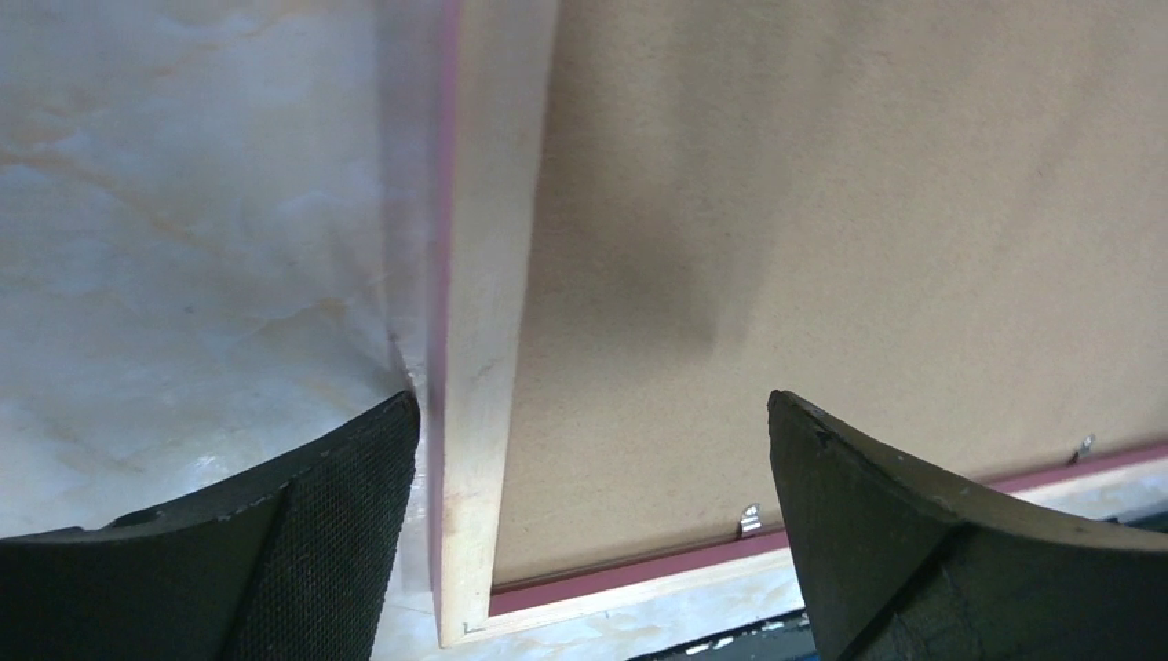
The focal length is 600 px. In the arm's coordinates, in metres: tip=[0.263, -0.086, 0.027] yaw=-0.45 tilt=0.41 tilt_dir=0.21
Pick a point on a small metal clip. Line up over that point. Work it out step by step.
Small metal clip: pixel (748, 526)
Spot straight below the gripper: (577, 374)
Offset right in the picture ≈ 0.070 m
Offset up in the picture ≈ -0.097 m
Picture right, in the arm's axes = (cos(yaw), sin(yaw)) = (cos(-0.45), sin(-0.45)) = (0.900, -0.435)
Picture up, in the arm's axes = (-sin(yaw), cos(yaw)) = (0.435, 0.900)
Move = offset right × picture right + offset up × picture up = 0.070 × (0.900, -0.435) + (-0.097) × (0.435, 0.900) = (0.021, -0.118) m
Target = tip + move = (0.263, -0.086) + (0.021, -0.118) = (0.284, -0.204) m
Length of the move = √(0.021² + (-0.118)²) = 0.120 m
Lined up to begin with (within 0.02 m)? 0.120 ≥ 0.02, so no
